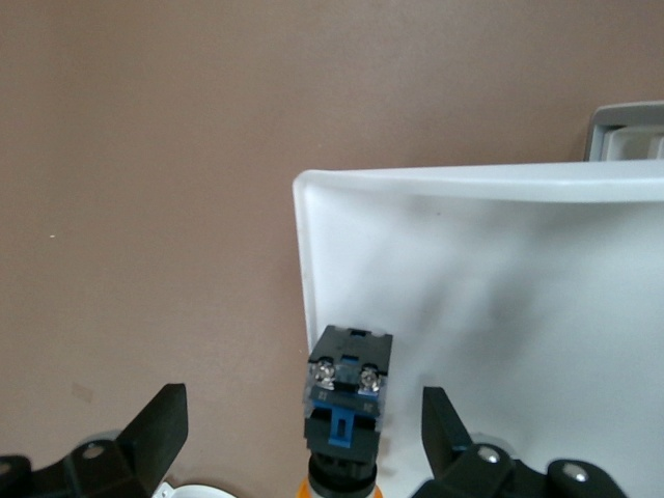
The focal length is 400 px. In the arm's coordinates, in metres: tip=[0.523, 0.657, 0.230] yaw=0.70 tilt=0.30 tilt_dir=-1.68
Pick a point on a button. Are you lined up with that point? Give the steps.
Button: at (348, 398)
Going straight down, the gripper lands at: (309, 392)
Offset right in the image ≈ 0.016 m
Offset up in the image ≈ -0.003 m
Image right, in the arm's axes = (cos(yaw), sin(yaw)) = (cos(0.70), sin(0.70)) = (0.765, 0.644)
Image up, in the arm's axes = (-sin(yaw), cos(yaw)) = (-0.644, 0.765)
Move = offset right * image right + offset up * image up = 0.016 * (0.765, 0.644) + (-0.003) * (-0.644, 0.765) = (0.014, 0.008) m
Goal = tip + move = (0.523, 0.657) + (0.014, 0.008) = (0.537, 0.665) m
Length of the move = sqrt(0.014^2 + 0.008^2) = 0.016 m
Lined up (within 0.02 m)? 0.016 < 0.02, so yes
